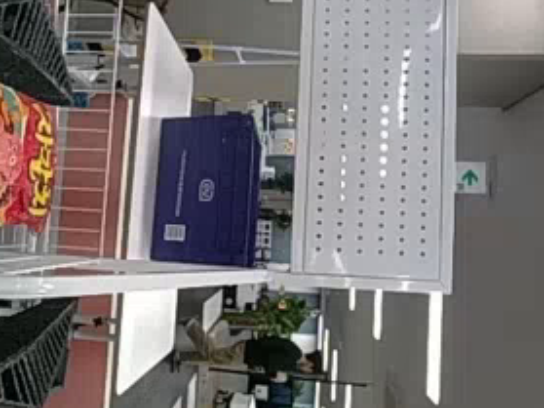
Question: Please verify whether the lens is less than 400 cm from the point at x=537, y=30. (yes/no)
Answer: Yes.

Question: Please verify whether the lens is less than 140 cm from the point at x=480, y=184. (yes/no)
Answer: No.

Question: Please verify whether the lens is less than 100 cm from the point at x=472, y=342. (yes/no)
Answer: No.

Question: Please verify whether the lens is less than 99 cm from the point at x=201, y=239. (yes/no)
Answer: No.

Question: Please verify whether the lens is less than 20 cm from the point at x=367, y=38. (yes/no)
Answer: No.

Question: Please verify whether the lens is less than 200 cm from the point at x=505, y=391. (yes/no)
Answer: No.

